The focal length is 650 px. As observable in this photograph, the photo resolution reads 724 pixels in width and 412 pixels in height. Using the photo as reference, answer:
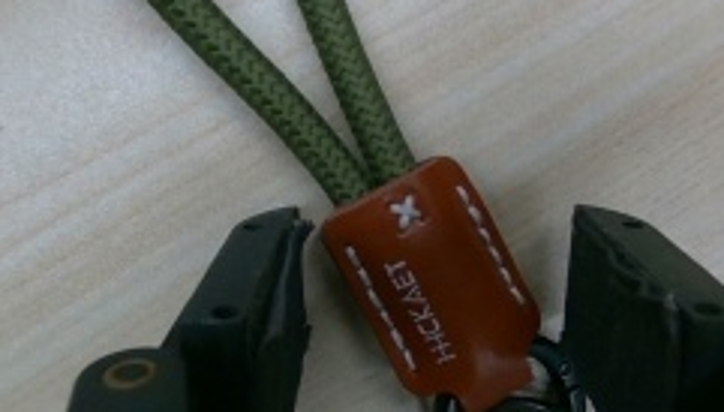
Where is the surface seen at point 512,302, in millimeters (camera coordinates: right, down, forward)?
(23, 15, 99)

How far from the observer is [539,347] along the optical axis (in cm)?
10.5

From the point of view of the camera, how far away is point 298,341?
0.288ft

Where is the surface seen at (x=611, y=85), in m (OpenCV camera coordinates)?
(0.042, -0.020, 0.108)

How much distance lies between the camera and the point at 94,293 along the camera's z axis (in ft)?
0.35

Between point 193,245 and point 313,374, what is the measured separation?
1.15 inches

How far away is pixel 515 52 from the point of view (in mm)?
106

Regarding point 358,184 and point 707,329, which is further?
point 358,184

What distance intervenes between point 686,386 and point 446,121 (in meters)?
0.06

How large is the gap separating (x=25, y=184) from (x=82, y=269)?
0.052 ft

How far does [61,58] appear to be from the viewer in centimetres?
10.3

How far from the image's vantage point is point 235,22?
0.10 m

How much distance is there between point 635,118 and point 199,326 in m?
0.08

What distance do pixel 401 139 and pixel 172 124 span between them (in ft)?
0.12

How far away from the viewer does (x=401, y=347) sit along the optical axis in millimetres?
100

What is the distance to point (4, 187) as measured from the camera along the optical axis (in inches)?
4.10

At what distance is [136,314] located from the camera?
0.352ft

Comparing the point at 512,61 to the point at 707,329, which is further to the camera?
the point at 512,61

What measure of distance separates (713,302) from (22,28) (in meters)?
0.10

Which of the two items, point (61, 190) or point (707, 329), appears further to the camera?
point (61, 190)

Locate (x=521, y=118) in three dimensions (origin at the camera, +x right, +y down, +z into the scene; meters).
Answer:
(0.027, -0.014, 0.108)
